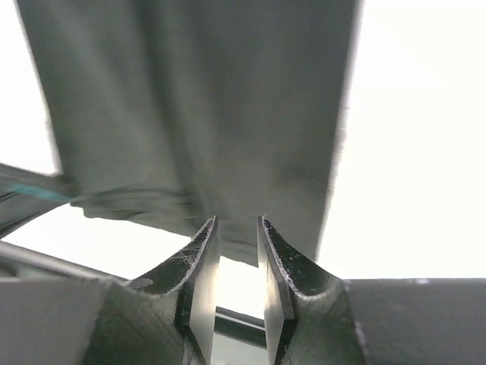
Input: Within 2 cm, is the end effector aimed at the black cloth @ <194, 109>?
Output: No.
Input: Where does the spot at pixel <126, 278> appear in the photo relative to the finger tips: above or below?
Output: Below.
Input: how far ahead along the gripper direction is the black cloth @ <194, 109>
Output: 7.5 cm.
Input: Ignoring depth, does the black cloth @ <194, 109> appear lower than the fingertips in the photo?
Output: No.
